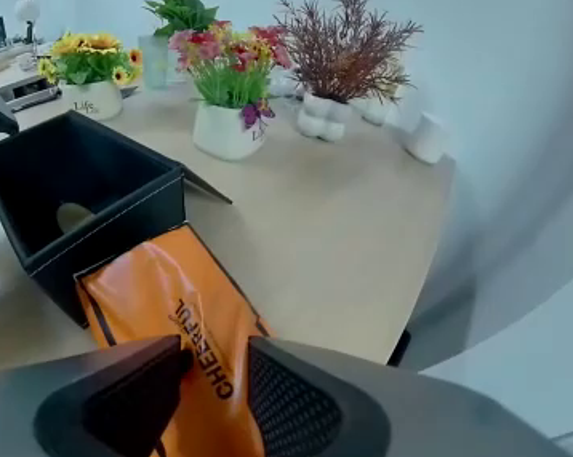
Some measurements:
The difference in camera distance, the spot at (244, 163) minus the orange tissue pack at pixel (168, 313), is 0.242 m.
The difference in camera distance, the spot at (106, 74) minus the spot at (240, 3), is -0.406 m.
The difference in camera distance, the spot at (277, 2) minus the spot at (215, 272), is 0.537 m.
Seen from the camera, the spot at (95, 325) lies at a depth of 0.104 m.
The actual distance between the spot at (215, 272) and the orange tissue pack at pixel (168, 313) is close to 0.034 m.
